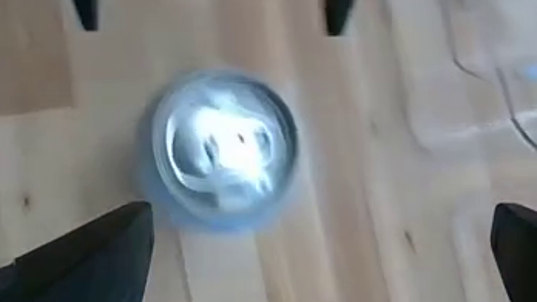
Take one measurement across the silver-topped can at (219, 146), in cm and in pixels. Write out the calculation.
Physical size: about 5.7 cm
Endpoints: (219, 71), (219, 230)
Apparent size = 230 - 71 = 159 px
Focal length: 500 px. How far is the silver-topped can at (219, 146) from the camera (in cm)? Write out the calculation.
Depth = focal length * physical size / apparent size = 500 * 5.7 / 159 = 17.9 cm
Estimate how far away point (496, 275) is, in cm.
34.4
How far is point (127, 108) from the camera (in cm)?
29.1
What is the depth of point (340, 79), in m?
0.332
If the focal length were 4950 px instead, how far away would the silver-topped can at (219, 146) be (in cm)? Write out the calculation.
Depth = focal length * physical size / apparent size = 4950 * 5.7 / 159 = 177.5 cm
